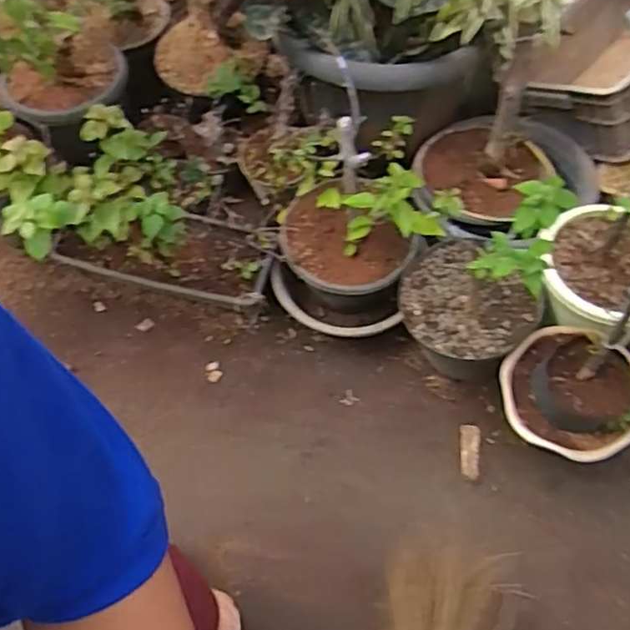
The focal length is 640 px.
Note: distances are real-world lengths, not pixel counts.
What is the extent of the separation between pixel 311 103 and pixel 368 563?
38.03 inches

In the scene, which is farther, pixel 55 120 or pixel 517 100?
pixel 55 120

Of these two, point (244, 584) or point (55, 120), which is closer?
point (244, 584)

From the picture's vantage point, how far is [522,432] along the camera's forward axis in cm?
113.3

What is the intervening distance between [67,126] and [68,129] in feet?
0.089

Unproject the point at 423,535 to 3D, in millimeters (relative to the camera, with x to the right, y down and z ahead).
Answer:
(211, 429, 1218)

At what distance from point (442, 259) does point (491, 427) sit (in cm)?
36.5

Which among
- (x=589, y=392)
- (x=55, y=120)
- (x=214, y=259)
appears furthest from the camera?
(x=55, y=120)

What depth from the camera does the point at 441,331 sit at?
1246 mm

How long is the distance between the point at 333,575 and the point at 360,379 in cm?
41.0

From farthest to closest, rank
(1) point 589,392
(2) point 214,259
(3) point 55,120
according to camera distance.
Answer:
(3) point 55,120, (2) point 214,259, (1) point 589,392

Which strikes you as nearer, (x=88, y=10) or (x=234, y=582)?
(x=234, y=582)

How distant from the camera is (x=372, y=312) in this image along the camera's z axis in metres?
1.370

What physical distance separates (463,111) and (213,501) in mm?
1021

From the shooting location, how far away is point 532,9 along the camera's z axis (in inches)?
47.22

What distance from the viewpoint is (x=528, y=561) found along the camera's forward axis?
1.173 m

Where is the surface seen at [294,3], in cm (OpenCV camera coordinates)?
(-4.0, -63.2, 135.3)

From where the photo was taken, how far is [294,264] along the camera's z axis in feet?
4.379

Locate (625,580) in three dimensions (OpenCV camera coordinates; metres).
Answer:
(0.583, 0.499, 1.164)

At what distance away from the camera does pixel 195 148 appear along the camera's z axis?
156.7cm

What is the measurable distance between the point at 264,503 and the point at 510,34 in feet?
3.219

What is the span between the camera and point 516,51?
1.139 metres

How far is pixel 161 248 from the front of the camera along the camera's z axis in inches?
50.04
